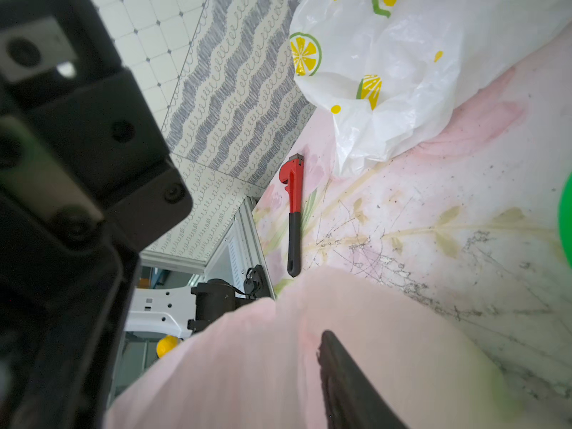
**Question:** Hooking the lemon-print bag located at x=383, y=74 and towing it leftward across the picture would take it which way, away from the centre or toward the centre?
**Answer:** toward the centre

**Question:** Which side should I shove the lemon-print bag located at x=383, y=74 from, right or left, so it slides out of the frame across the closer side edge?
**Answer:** left

